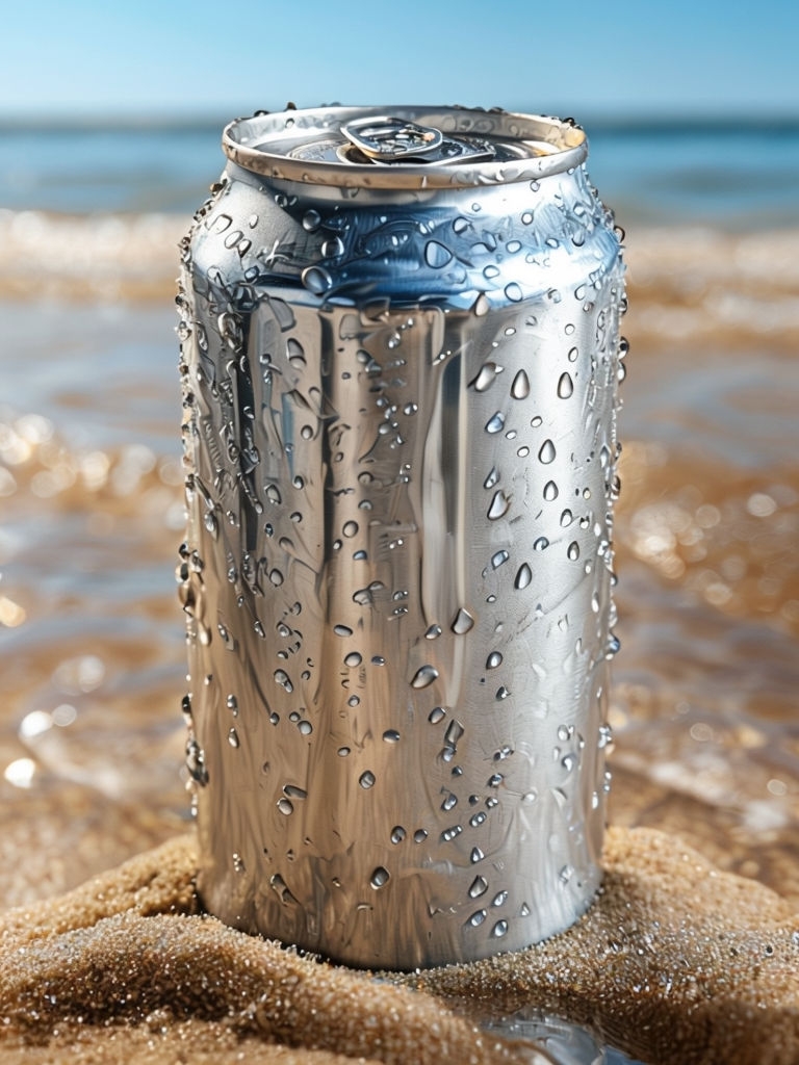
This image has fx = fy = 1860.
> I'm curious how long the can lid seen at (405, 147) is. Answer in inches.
Around 2.1 in.
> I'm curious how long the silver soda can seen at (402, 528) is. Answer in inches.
Around 4.9 in.
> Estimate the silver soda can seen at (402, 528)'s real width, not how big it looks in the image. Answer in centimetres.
Around 6.1 cm.
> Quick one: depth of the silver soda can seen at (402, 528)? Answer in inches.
Around 10.4 in.
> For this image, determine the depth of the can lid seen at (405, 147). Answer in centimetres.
Around 27.2 cm.
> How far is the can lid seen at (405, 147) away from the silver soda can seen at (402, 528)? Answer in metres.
Around 0.056 m.
